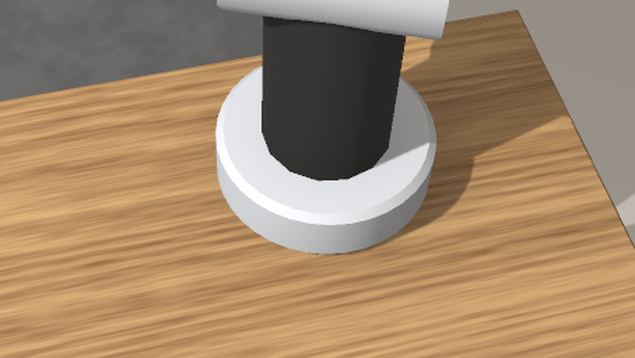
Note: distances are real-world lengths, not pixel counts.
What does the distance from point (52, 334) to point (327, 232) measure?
0.485 feet

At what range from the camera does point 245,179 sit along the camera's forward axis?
24.39 inches

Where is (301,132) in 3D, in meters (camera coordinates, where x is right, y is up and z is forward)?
(-0.008, 0.023, 0.595)

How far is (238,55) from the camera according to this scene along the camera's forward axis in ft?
2.914

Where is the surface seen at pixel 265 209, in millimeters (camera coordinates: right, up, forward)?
(-27, -15, 615)

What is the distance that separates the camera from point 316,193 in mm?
616

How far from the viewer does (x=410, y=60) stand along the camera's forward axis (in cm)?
72.0

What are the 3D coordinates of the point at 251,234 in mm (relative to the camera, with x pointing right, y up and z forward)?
(-35, -29, 642)

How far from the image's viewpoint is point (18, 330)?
0.601m

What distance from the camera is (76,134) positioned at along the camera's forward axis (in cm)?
67.5

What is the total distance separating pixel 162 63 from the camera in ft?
2.864

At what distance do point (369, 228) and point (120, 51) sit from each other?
305 mm

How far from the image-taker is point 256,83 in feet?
2.158

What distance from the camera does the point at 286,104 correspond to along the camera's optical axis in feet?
1.922
